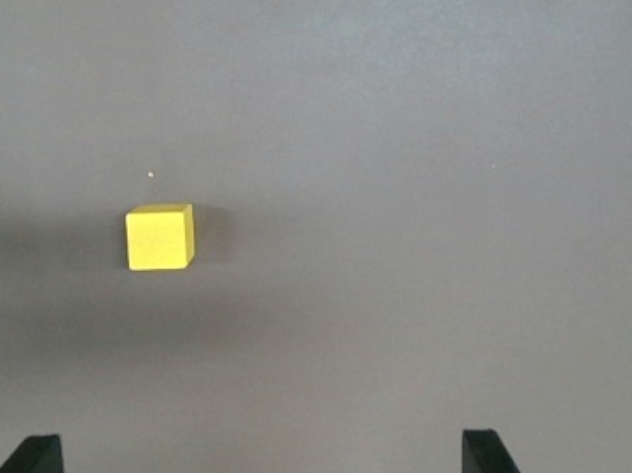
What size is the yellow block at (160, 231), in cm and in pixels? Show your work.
Physical size: about 5.5 cm
Edges: (160, 205), (160, 269)
Apparent size = 269 - 205 = 64 px
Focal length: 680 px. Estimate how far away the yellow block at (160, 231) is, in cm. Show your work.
Distance = focal length * physical size / apparent size = 680 * 5.5 / 64 = 58.4 cm
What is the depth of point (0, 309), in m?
0.632
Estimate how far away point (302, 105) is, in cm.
60.5
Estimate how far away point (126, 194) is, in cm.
61.7
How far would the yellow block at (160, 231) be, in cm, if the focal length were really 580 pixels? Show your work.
Distance = focal length * physical size / apparent size = 580 * 5.5 / 64 = 49.8 cm
